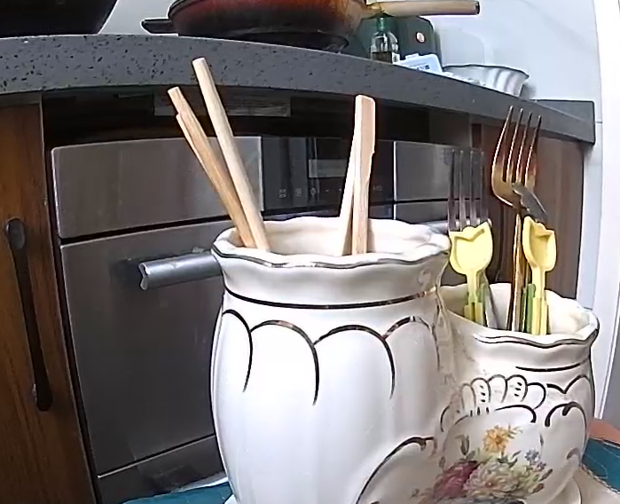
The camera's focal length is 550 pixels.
Estimate the distance from the camera to the white double pot located at (396,402). Roughly is fine. Answer in a sentence. The picture puts the white double pot located at (396,402) at a depth of 167 mm.
camera to pixel (352,289) distance pls
Roughly is fine. Answer in a sentence. The depth of pixel (352,289) is 164 mm.
Tell me how far into the scene pixel (589,212) sits, measured from the camera. Roughly is fine. Answer in a sentence. The depth of pixel (589,212) is 1062 mm.
Guess how far pixel (270,311) is from the lens. Roughly is fine. Answer in a sentence. From where the picture was taken, pixel (270,311) is about 171 mm away.
What's the depth to pixel (233,358)? Roughly is fine. Answer in a sentence. The range from the camera to pixel (233,358) is 179 mm.
Work out how far pixel (20,176) is from the camera's viewpoint. Roughly is fine. Answer in a sentence. Measured from the camera, pixel (20,176) is 371 mm away.
